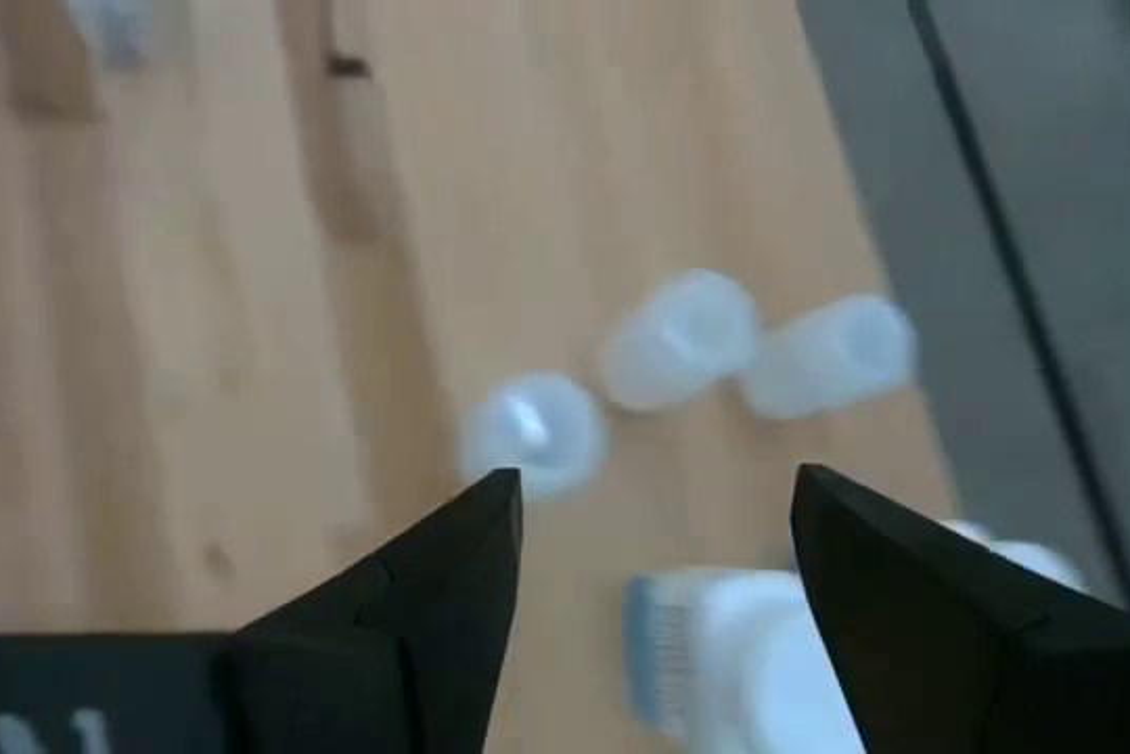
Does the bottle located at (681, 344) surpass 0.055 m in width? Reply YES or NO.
NO.
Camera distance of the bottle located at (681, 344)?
0.188 m.
